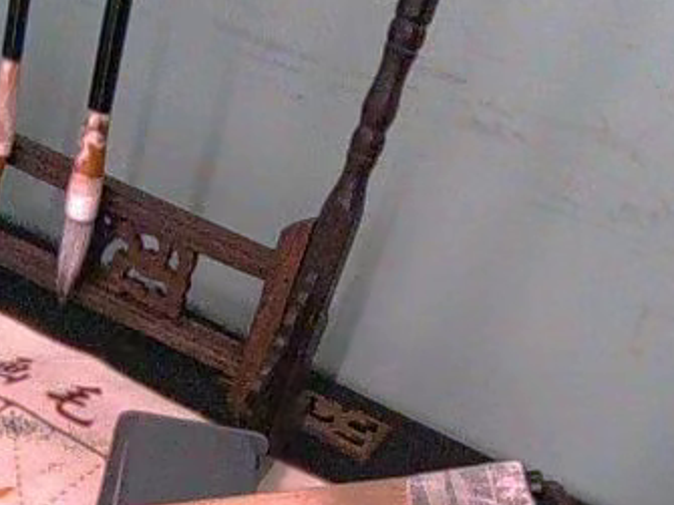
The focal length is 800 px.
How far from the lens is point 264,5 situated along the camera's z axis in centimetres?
42.4

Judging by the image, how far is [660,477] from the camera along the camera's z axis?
40.7 cm

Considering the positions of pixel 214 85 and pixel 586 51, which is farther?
pixel 214 85

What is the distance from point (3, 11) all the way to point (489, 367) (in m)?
0.340

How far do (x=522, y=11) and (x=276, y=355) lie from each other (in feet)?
0.653

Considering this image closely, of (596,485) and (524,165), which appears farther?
(596,485)

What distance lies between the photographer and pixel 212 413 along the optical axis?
0.394m

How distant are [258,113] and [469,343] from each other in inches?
6.62

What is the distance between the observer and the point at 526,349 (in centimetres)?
41.7

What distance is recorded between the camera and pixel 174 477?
254mm

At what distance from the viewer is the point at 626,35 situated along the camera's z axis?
358 millimetres

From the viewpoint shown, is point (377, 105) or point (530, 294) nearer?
point (377, 105)

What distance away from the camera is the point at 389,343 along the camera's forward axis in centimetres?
44.9

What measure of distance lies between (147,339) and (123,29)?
0.179 m

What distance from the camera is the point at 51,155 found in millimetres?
339

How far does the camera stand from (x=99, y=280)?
1.164 feet

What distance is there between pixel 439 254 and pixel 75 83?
0.761 feet

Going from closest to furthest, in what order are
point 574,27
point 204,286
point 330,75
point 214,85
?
point 574,27, point 330,75, point 214,85, point 204,286

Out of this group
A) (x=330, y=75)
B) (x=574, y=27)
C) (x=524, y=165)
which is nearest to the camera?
(x=574, y=27)

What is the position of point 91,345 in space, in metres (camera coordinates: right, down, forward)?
(-0.123, 0.048, 0.413)

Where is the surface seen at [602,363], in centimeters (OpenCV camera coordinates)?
(14.0, 5.8, 40.3)

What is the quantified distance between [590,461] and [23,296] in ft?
1.044

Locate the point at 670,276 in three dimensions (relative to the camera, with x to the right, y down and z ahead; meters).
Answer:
(0.165, 0.011, 0.377)
